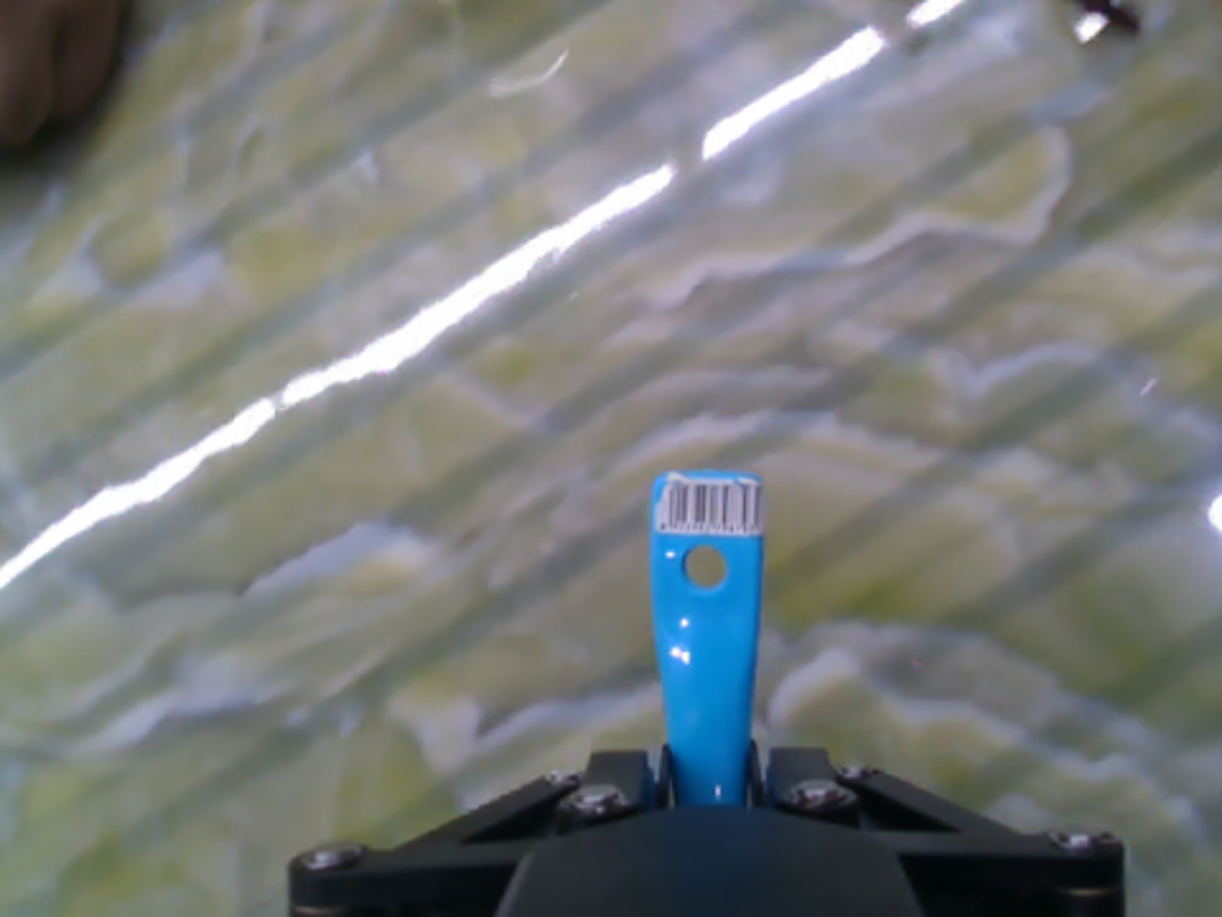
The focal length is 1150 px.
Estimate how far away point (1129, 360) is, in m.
0.347
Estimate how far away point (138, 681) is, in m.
0.355
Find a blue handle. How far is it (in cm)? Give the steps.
Location: (703, 500)
Endpoints: (655, 638), (757, 638)
Span in the image = 757 − 655 = 102 px
True span ≈ 1.4 cm
Depth = focal length × true span ÷ span in the image = 1150 × 1.4 ÷ 102 = 15.8 cm
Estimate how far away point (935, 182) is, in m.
0.364
